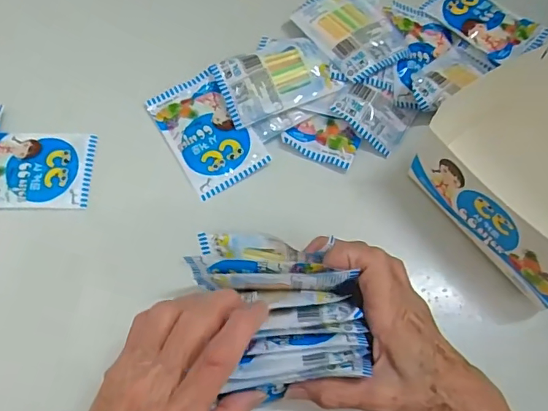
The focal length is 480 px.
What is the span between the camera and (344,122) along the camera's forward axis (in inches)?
15.86

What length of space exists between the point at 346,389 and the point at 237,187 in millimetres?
176

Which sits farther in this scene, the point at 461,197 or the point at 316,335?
the point at 461,197

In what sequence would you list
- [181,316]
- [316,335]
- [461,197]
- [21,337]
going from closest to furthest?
[181,316], [316,335], [461,197], [21,337]

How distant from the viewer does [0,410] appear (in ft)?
1.199

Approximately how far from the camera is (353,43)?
15.93 inches

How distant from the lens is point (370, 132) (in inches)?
15.49

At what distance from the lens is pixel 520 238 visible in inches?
12.10

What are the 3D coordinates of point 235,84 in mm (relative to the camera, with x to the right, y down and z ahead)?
(-32, -101, 404)

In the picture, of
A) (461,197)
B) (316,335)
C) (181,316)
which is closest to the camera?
(181,316)

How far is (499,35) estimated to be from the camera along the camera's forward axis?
0.420 m

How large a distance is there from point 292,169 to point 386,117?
0.090m

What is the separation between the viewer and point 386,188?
38.6 cm

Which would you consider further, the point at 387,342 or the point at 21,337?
the point at 21,337

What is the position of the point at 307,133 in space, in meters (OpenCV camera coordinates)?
(0.028, -0.061, 0.405)

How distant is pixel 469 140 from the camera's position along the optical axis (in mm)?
409

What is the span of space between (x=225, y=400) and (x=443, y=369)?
13.3 cm

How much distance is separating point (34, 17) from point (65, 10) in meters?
0.031

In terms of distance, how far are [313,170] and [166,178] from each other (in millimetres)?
156

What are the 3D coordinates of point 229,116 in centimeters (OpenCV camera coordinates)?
(-3.7, -7.5, 40.5)

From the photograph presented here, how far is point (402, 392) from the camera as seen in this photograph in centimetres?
28.6

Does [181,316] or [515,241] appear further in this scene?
[515,241]

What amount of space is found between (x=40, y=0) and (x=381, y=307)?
1.482 ft
